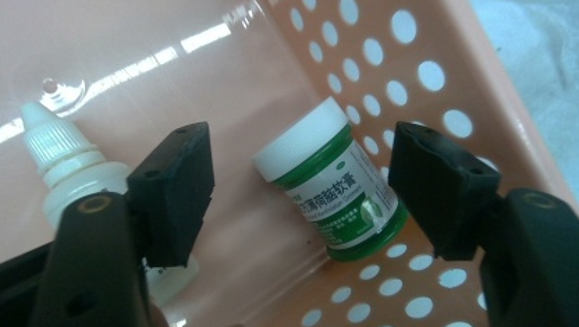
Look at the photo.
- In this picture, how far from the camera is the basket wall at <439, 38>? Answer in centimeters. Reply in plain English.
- The basket wall at <439, 38> appears at a camera distance of 7.3 cm.
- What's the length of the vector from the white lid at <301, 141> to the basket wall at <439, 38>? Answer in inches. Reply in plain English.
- A string stretched from the white lid at <301, 141> to the basket wall at <439, 38> would measure 1.9 in.
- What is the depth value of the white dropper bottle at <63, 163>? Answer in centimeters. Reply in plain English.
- The estimated depth of the white dropper bottle at <63, 163> from the camera is 9.9 cm.
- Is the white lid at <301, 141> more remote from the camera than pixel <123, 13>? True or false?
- False.
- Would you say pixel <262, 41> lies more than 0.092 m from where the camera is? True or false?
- True.
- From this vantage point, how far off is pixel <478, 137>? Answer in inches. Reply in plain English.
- Pixel <478, 137> sits 3.1 in from the camera.
